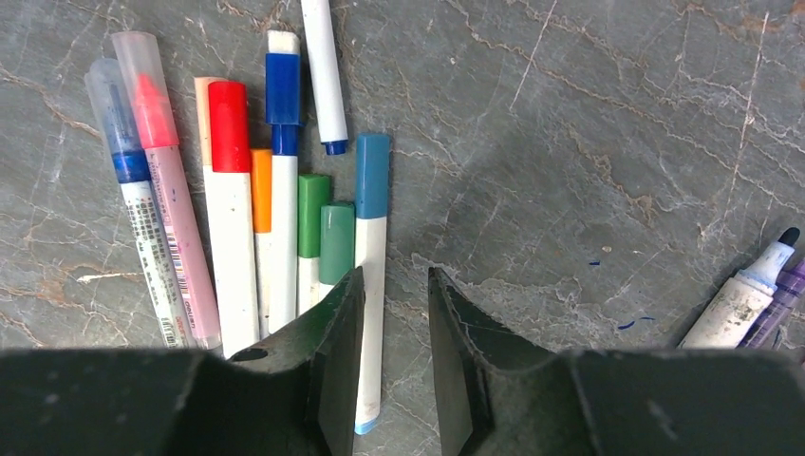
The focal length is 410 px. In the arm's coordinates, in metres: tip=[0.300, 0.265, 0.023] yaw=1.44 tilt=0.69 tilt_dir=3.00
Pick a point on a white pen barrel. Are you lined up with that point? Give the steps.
White pen barrel: at (227, 197)
Where the gripper would land if it went straight down: (396, 263)
Offset right in the image ~ -0.059 m
Offset up in the image ~ 0.029 m
Image right, in the arm's axes = (cos(yaw), sin(yaw)) = (cos(1.44), sin(1.44)) = (0.130, 0.991)
Image up, in the arm's axes = (-sin(yaw), cos(yaw)) = (-0.991, 0.130)
Move = offset right * image right + offset up * image up = -0.059 * (0.130, 0.991) + 0.029 * (-0.991, 0.130) = (-0.036, -0.055) m
Goal = tip + move = (0.300, 0.265) + (-0.036, -0.055) = (0.264, 0.210) m
Distance to move = sqrt((-0.036)**2 + (-0.055)**2) = 0.066 m
Lined up (within 0.02 m)? 0.066 >= 0.02, so no
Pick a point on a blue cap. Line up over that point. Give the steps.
Blue cap: at (373, 142)
Where the gripper would land if it went straight down: (396, 263)
Offset right in the image ~ -0.008 m
Offset up in the image ~ 0.047 m
Image right, in the arm's axes = (cos(yaw), sin(yaw)) = (cos(1.44), sin(1.44)) = (0.130, 0.991)
Image up, in the arm's axes = (-sin(yaw), cos(yaw)) = (-0.991, 0.130)
Move = offset right * image right + offset up * image up = -0.008 * (0.130, 0.991) + 0.047 * (-0.991, 0.130) = (-0.048, -0.002) m
Goal = tip + move = (0.300, 0.265) + (-0.048, -0.002) = (0.252, 0.263) m
Distance to move = sqrt((-0.048)**2 + (-0.002)**2) = 0.048 m
Lined up before moving (within 0.02 m)? 0.048 >= 0.02, so no
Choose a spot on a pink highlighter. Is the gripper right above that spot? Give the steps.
Pink highlighter: at (135, 43)
Where the gripper would land if it went straight down: (396, 263)
Offset right in the image ~ -0.088 m
Offset up in the image ~ 0.081 m
Image right, in the arm's axes = (cos(yaw), sin(yaw)) = (cos(1.44), sin(1.44)) = (0.130, 0.991)
Image up, in the arm's axes = (-sin(yaw), cos(yaw)) = (-0.991, 0.130)
Move = offset right * image right + offset up * image up = -0.088 * (0.130, 0.991) + 0.081 * (-0.991, 0.130) = (-0.092, -0.077) m
Goal = tip + move = (0.300, 0.265) + (-0.092, -0.077) = (0.208, 0.188) m
Distance to move = sqrt((-0.092)**2 + (-0.077)**2) = 0.120 m
Lined up (within 0.02 m)? 0.120 >= 0.02, so no
